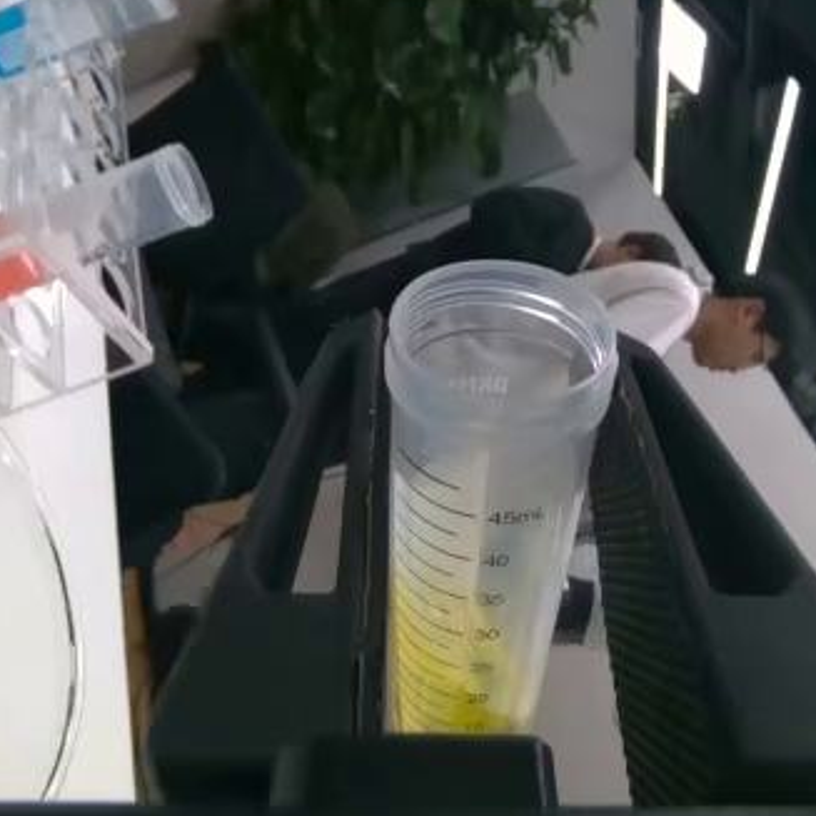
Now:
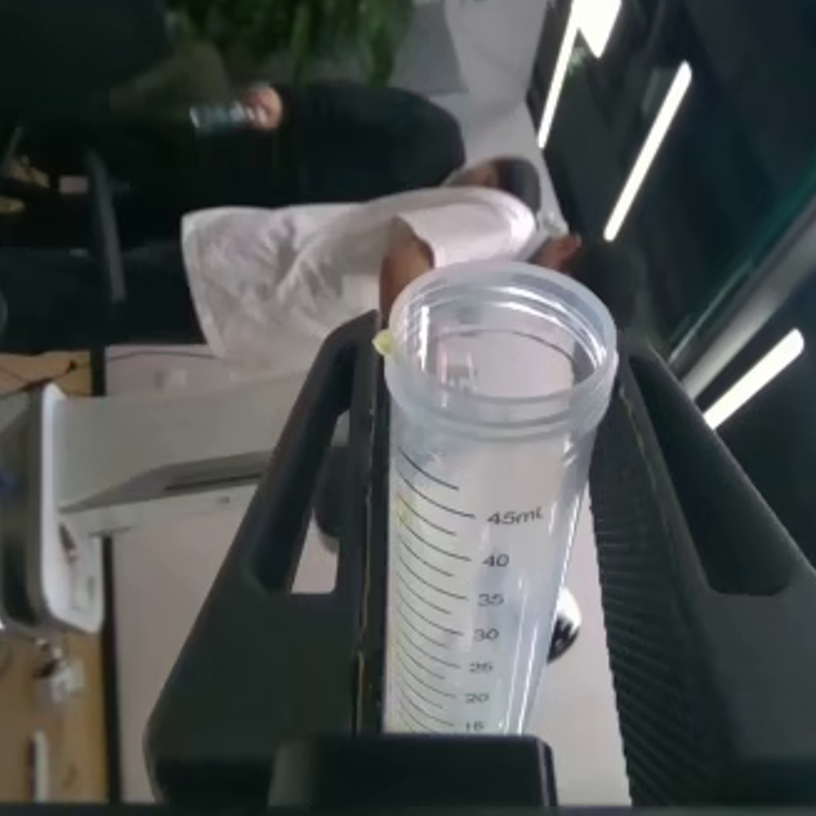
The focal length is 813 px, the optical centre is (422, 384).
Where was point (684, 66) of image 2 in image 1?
[790, 80]
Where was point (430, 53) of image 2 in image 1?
[532, 136]
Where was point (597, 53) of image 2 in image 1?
[694, 90]
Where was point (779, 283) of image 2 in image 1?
out of view
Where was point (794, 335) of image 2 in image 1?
out of view
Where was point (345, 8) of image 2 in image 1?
[445, 117]
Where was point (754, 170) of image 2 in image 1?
out of view
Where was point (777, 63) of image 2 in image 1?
out of view
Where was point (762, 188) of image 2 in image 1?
out of view
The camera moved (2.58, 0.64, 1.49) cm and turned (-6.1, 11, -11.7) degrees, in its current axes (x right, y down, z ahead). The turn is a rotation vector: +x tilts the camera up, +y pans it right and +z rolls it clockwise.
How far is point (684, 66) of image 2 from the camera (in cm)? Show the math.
In image 1: (790, 80)
Lens distortion: small
Without the rotation = (790, 80) rotated by (6.1, -11, 11.7) degrees = (686, 68)
Disparity in x = 686 - 684 = 2 px, too small to triangulate
Depth: about 422.7 cm
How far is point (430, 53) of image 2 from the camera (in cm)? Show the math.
In image 1: (532, 136)
Lens distortion: small
Without the rotation = (532, 136) rotated by (6.1, -11, 11.7) degrees = (435, 55)
Disparity in x = 435 - 430 = 5 px, too small to triangulate
Depth: about 312.5 cm
